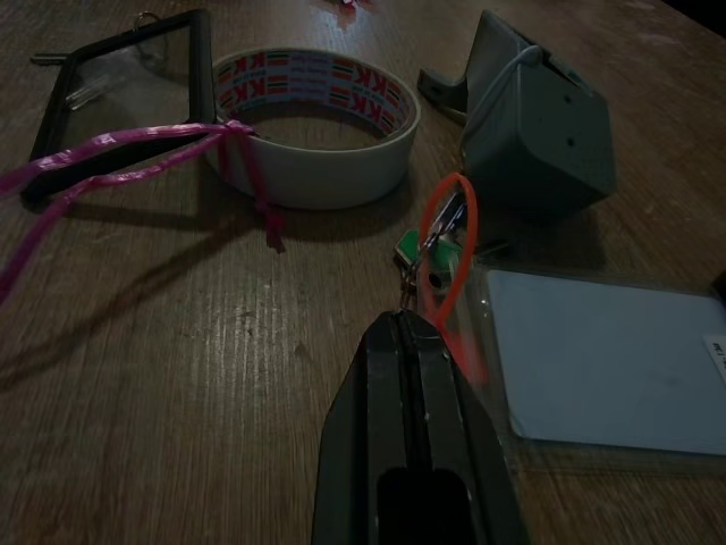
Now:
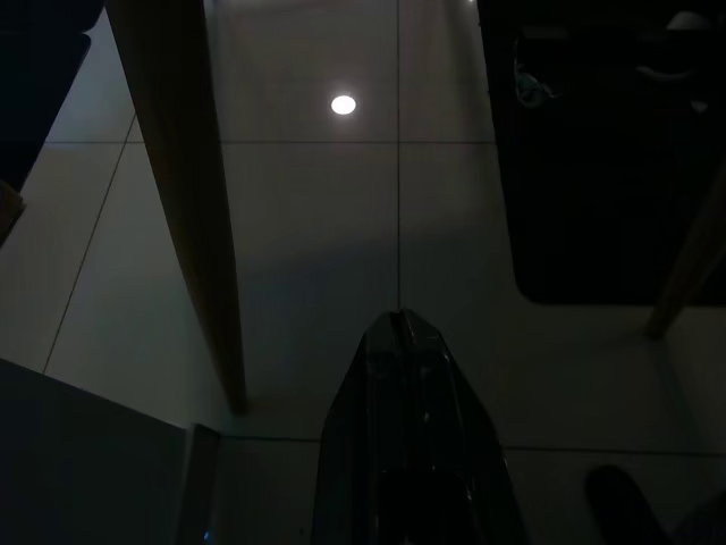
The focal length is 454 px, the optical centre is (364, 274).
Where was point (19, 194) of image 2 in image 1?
out of view
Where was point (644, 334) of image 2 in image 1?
out of view
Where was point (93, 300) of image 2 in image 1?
out of view
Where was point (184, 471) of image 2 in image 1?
out of view
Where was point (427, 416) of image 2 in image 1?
on the gripper
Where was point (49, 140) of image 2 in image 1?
out of view
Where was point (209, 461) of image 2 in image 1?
out of view
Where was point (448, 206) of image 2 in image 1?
hidden
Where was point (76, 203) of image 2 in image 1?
out of view
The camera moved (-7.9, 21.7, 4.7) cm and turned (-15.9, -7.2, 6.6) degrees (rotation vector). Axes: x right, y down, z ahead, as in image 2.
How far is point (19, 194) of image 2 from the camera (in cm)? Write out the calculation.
In image 1: out of view, so can't triangulate
Estimated depth ≈ 89.8 cm
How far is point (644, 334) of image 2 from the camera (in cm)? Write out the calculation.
In image 1: out of view, so can't triangulate
Estimated depth ≈ 74.8 cm
